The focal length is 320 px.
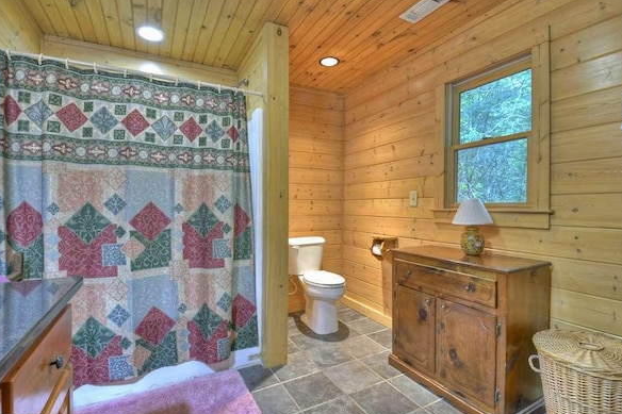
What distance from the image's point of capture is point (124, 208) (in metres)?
1.84

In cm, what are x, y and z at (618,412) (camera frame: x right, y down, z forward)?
(122, 82, 124)

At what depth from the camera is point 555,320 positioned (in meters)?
1.72

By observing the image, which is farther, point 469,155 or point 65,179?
point 469,155

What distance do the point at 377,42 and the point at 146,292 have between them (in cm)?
235

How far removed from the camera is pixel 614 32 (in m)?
1.52

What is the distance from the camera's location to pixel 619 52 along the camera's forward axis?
4.94ft

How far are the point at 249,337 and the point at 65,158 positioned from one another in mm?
1538

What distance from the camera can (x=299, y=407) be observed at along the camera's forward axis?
5.75ft

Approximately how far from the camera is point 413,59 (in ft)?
8.55

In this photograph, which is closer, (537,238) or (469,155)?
(537,238)

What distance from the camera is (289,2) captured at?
1.95 m

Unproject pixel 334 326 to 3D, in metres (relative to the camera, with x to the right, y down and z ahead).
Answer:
(0.21, 1.03, 2.74)

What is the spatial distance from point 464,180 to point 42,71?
2.62m

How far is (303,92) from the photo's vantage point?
327 cm

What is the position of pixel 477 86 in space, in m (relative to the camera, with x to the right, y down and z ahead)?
(1.15, -0.83, 2.21)

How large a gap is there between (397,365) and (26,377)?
6.58 ft

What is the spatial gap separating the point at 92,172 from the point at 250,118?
105 cm

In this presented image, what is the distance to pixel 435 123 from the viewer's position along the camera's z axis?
2417 mm

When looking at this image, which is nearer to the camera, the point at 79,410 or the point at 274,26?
the point at 79,410

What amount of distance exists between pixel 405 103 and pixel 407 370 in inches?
80.6
